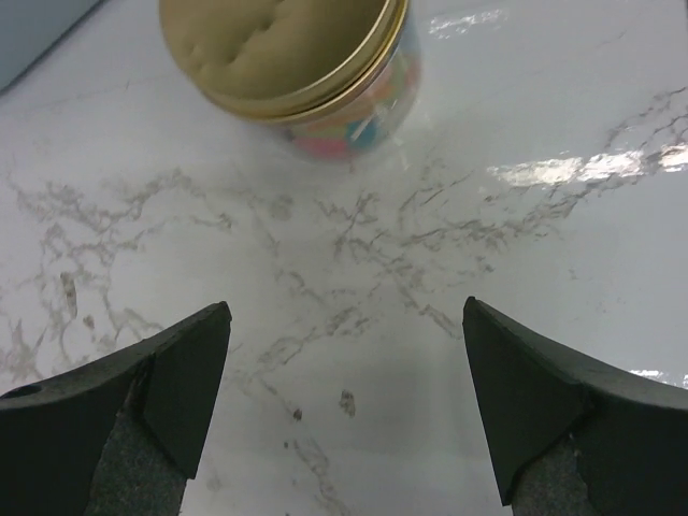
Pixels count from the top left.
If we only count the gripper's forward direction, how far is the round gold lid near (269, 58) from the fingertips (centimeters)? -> 4.8
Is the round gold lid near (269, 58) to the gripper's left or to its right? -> left
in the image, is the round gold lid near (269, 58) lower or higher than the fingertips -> higher
